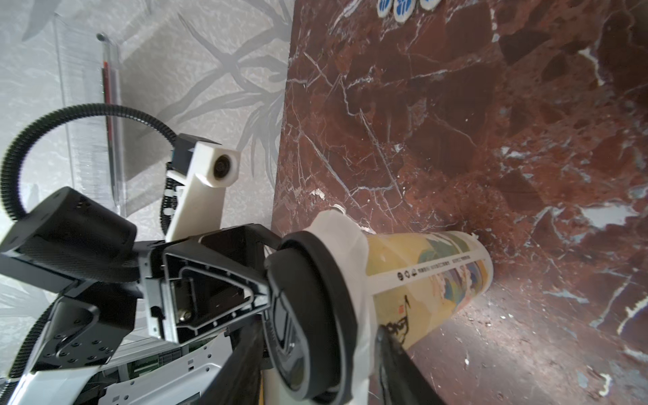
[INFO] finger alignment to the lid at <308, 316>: 4 mm left, 2 mm up
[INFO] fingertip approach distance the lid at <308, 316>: 6 mm
